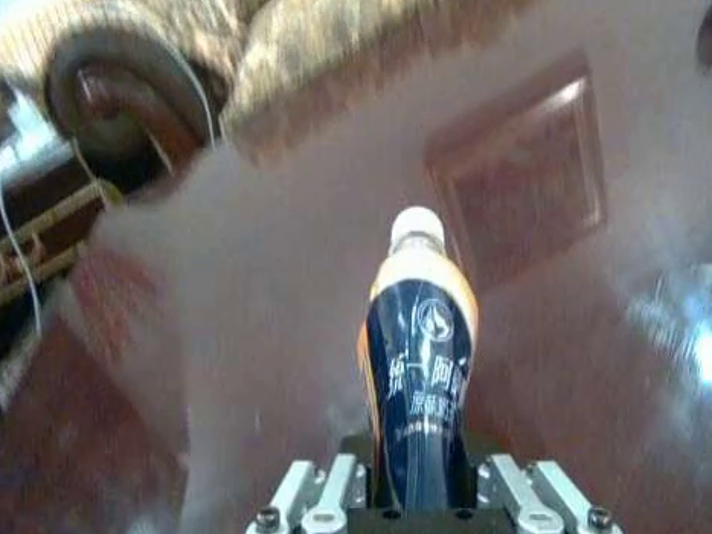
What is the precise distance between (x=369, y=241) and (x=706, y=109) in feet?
0.807

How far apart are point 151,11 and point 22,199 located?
0.529 meters

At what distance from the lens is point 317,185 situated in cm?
51.5

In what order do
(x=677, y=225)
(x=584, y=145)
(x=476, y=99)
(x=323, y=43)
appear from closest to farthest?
(x=677, y=225) → (x=584, y=145) → (x=476, y=99) → (x=323, y=43)

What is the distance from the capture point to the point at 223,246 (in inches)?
20.48

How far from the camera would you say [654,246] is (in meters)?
0.264

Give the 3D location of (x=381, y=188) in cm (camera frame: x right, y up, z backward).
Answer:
(2.4, 5.3, -44.7)

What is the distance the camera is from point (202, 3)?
1394 mm

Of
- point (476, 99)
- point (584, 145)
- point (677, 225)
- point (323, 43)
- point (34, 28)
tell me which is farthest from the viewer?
point (34, 28)

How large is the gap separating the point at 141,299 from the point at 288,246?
184mm

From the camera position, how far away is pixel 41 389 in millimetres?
505

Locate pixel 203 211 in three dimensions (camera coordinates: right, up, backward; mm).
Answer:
(-183, 50, -614)

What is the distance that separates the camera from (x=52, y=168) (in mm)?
1309

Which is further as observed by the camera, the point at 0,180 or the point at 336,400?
the point at 0,180

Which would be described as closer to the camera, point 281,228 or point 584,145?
point 584,145

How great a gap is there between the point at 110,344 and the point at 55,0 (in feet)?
4.542

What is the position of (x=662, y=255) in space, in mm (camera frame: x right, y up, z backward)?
(166, 5, -257)

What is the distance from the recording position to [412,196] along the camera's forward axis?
412 mm

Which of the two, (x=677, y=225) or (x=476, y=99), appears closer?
(x=677, y=225)

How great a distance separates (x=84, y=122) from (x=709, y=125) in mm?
1204

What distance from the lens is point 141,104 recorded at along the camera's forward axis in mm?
1149

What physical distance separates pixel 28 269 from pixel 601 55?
4.919 feet

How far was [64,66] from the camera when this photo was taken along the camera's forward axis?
1121 millimetres
